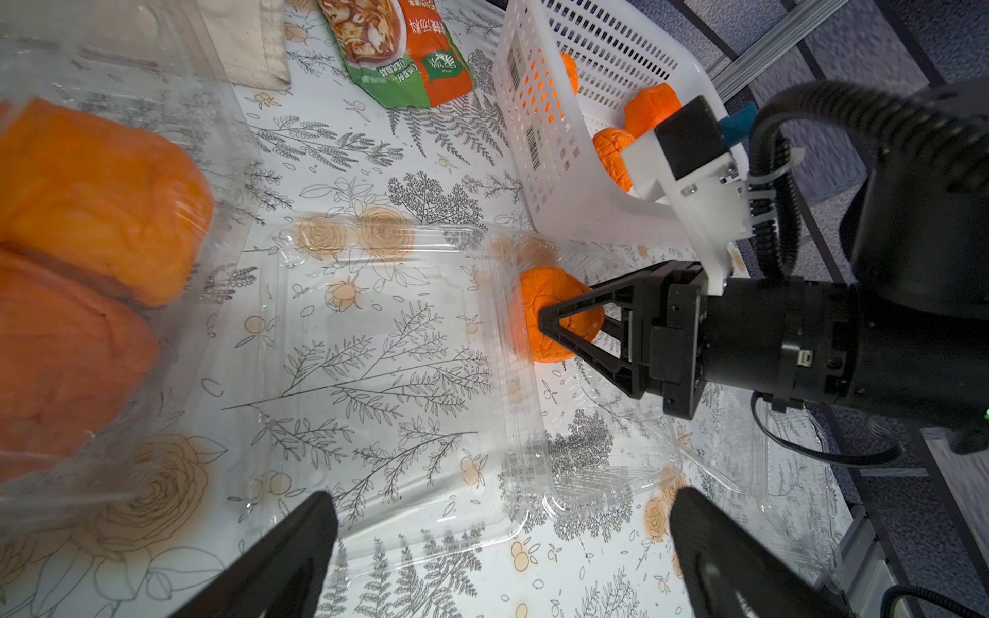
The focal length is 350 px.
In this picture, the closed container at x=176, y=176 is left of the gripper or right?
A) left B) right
A
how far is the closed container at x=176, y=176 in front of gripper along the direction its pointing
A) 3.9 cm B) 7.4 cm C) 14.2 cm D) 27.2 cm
B
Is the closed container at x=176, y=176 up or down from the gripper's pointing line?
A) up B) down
A
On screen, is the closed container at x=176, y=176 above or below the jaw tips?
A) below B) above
B
